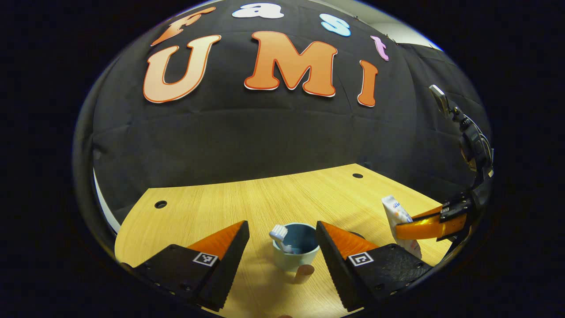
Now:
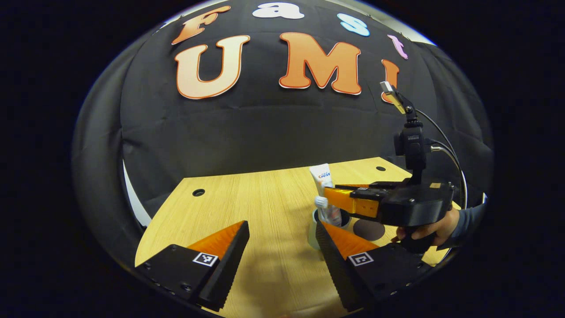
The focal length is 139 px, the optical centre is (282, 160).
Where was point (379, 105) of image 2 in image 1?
[355, 108]
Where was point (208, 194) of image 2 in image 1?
[170, 206]
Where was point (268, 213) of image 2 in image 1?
hidden
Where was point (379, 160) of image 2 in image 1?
[355, 166]
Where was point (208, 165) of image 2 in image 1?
[170, 175]
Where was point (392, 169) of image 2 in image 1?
[371, 176]
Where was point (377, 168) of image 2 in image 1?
[353, 175]
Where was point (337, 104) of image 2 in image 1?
[308, 107]
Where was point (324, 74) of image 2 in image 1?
[294, 75]
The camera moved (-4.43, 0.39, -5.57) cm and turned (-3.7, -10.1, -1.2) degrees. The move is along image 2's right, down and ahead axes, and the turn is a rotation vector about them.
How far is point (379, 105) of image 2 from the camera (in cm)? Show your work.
In image 1: (355, 108)
Lens distortion: too large to triangulate
Depth: about 61.3 cm
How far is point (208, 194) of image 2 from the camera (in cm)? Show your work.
In image 1: (170, 206)
Lens distortion: too large to triangulate
Depth: about 48.4 cm
